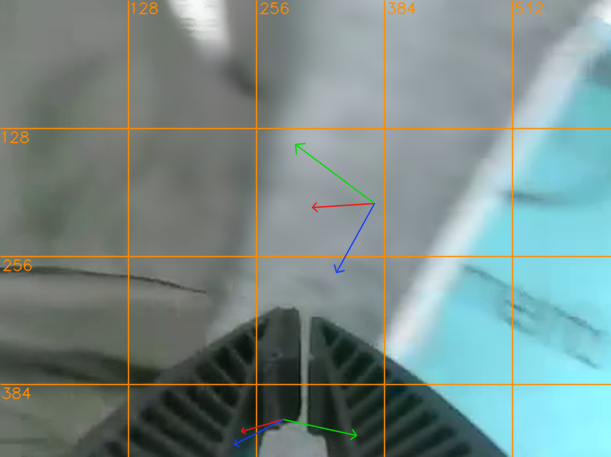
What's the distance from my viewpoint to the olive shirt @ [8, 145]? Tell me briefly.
Roughly 25.8 cm.

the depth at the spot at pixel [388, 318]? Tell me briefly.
Roughly 28.1 cm.

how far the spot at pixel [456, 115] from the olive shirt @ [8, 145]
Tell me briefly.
Estimated: 15.5 cm.

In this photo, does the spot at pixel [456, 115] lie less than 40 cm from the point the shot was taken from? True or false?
true

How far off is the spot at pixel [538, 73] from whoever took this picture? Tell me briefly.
It's 26.7 cm away.

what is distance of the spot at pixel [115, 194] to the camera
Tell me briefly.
Maybe 26.4 cm.

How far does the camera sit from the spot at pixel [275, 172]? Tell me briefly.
Looks like 26.7 cm.

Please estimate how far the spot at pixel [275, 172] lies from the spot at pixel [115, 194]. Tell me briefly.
Just about 5.6 cm.

